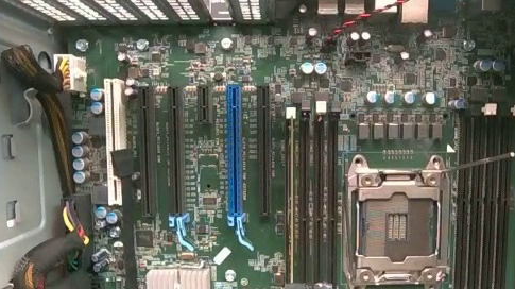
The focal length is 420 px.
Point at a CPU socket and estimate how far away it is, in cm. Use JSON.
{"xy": [396, 208], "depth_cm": 30.1}
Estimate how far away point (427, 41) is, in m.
0.295
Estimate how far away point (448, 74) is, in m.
0.297
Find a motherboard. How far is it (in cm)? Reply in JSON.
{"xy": [299, 153], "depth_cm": 29.6}
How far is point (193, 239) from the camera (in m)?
0.304
